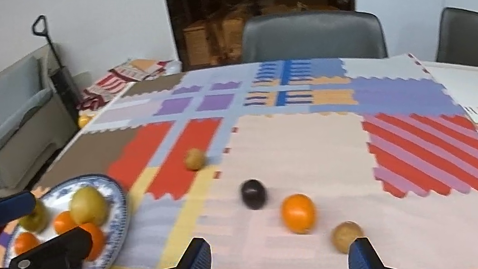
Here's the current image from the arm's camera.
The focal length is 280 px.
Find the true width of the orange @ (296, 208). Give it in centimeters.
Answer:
~3.1 cm
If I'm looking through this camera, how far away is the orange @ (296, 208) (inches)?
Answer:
~9.7 in
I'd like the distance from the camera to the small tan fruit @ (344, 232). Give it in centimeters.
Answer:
~22.4 cm
